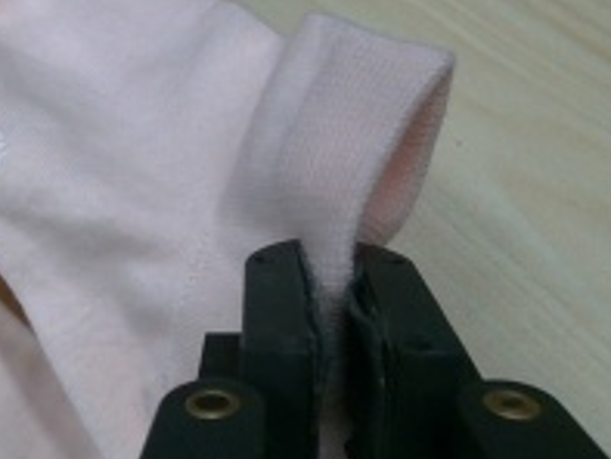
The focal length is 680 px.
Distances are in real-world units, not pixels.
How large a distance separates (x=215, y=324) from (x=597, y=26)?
173 millimetres

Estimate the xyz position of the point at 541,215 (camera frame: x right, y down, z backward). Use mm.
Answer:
(65, -4, -193)

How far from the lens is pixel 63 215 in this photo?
0.110 meters

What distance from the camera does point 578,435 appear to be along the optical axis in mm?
67

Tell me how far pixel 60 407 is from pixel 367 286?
11.6 cm

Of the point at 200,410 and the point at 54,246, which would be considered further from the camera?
the point at 54,246

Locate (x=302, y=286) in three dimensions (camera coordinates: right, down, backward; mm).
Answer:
(-1, 8, -89)

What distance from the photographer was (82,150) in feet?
0.385

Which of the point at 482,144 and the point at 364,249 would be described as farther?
the point at 482,144

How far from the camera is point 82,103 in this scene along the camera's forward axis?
0.130 m

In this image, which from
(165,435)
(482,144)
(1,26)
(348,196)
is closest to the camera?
(165,435)

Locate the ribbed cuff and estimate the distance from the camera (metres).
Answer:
(361, 138), 0.097 metres

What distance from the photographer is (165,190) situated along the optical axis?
109 mm

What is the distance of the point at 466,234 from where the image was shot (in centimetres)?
19.1

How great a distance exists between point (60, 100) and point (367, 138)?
66 mm

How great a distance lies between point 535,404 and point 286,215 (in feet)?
0.142

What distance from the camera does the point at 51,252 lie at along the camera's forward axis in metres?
0.111

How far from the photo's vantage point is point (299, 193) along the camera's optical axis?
3.85 inches
